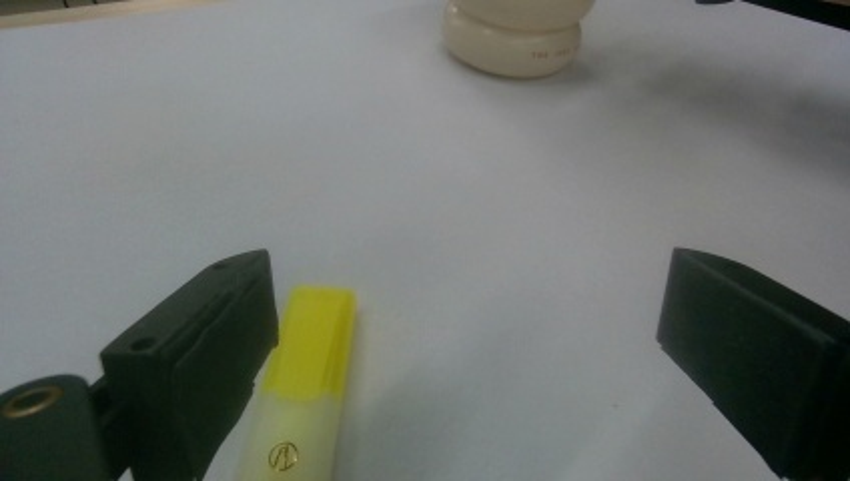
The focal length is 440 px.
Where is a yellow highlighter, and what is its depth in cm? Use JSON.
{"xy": [291, 445], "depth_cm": 11.5}
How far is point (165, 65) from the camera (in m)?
0.283
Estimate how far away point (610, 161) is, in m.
0.245
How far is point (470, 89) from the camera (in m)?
0.291
